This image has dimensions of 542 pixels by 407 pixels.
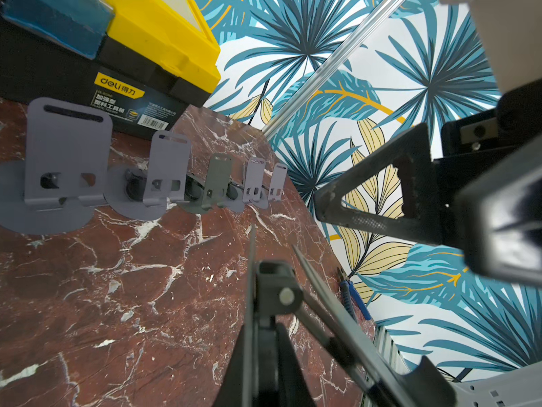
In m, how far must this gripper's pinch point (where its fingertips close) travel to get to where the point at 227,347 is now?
0.238

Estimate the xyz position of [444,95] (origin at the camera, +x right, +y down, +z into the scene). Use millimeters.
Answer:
(458, -269, 621)

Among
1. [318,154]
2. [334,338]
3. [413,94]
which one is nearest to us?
[334,338]

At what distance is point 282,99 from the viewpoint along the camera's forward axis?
0.800 metres

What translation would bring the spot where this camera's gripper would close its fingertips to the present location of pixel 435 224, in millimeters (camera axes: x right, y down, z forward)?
(100, -39, 42)

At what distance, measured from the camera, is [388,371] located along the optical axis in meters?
0.072

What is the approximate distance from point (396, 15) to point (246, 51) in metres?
0.465

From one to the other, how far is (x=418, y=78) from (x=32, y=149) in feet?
2.678

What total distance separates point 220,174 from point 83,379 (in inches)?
10.46

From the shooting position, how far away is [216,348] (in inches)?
11.03

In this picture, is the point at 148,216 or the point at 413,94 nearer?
the point at 148,216

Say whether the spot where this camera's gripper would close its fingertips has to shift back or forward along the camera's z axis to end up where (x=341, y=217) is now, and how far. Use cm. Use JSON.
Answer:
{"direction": "forward", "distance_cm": 3.2}

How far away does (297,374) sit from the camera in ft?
0.222

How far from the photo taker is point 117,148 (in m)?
0.323

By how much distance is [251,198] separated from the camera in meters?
0.454

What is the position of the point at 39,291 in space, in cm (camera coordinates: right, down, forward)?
(-19.8, 7.0, 18.7)

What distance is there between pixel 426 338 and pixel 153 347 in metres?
0.742

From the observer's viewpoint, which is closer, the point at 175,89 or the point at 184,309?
the point at 184,309

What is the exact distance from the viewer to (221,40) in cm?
50.8

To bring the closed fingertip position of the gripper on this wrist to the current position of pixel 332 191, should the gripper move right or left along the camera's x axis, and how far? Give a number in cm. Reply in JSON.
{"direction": "right", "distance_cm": 3.7}

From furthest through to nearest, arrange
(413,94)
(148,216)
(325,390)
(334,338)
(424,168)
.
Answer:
1. (413,94)
2. (325,390)
3. (148,216)
4. (424,168)
5. (334,338)

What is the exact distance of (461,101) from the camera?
1.983ft

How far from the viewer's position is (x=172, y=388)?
0.734 feet

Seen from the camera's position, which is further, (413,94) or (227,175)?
(413,94)

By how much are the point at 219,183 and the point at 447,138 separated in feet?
0.971

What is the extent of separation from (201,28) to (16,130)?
0.806 feet

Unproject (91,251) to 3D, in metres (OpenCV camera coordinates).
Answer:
(-0.188, 0.047, 0.232)
